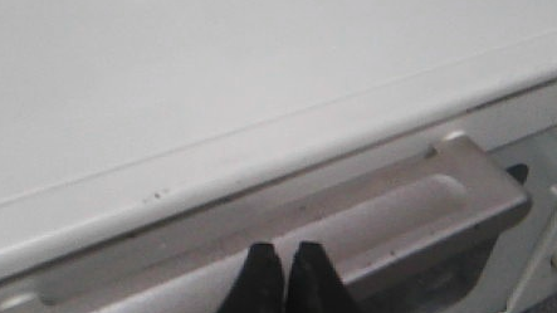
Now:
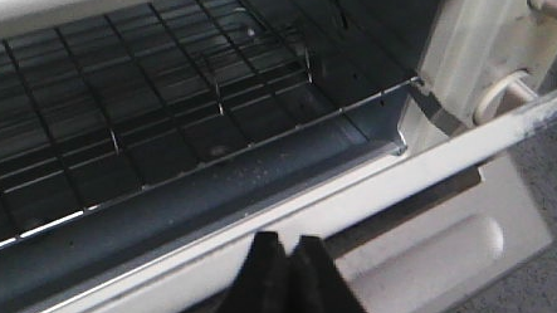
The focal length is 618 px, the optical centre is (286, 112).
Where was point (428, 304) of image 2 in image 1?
out of view
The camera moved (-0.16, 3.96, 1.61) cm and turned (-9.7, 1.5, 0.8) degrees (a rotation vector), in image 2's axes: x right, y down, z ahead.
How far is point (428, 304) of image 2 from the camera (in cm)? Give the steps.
Match in image 1: out of view, so can't triangulate
Depth: about 27.5 cm
